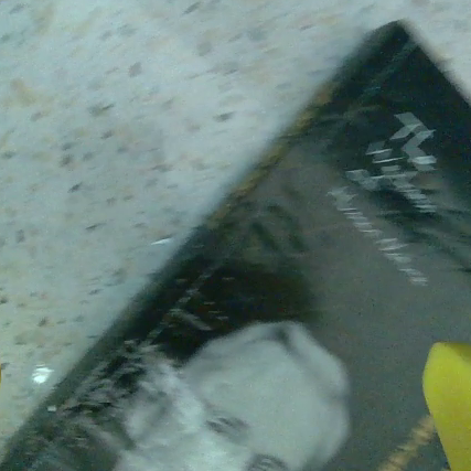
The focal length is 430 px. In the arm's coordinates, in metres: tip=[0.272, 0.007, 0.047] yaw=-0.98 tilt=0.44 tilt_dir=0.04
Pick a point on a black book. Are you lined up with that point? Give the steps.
Black book: at (348, 306)
Spot straight below the gripper: (188, 322)
Offset right in the image ≈ 0.047 m
Offset up in the image ≈ 0.002 m
Image right, in the arm's axes = (cos(yaw), sin(yaw)) = (cos(-0.98), sin(-0.98)) = (0.557, -0.830)
Image up, in the arm's axes = (-sin(yaw), cos(yaw)) = (0.830, 0.557)
Move = offset right * image right + offset up * image up = 0.047 * (0.557, -0.830) + 0.002 * (0.830, 0.557) = (0.028, -0.038) m
New position = tip + move = (0.272, 0.007) + (0.028, -0.038) = (0.300, -0.031) m
Distance to move = sqrt(0.028^2 + (-0.038)^2) = 0.047 m
Lined up (within 0.02 m)? 0.047 >= 0.02, so no
